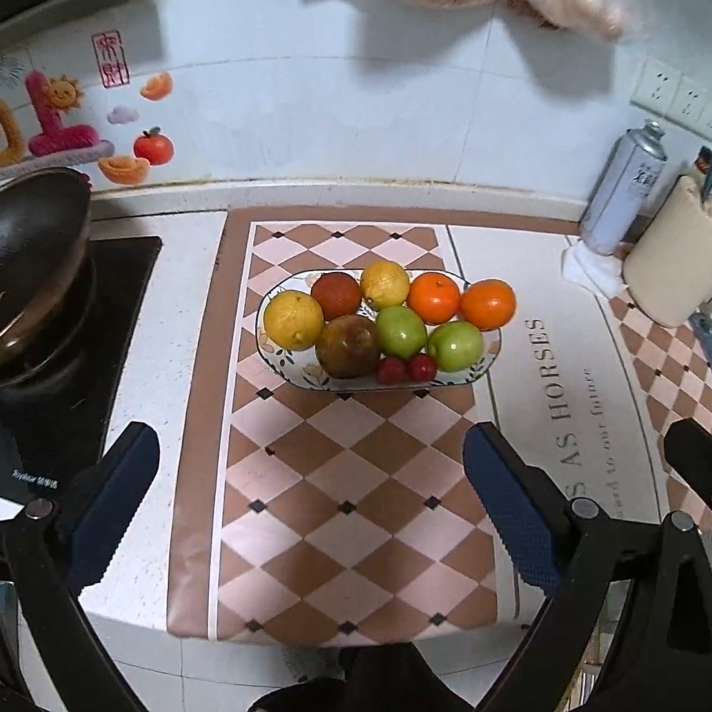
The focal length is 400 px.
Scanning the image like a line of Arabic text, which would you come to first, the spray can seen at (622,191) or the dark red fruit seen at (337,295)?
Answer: the spray can
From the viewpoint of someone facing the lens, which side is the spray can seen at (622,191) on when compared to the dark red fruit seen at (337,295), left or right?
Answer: left
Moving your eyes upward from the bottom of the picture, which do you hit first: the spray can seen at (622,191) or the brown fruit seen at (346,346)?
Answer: the brown fruit
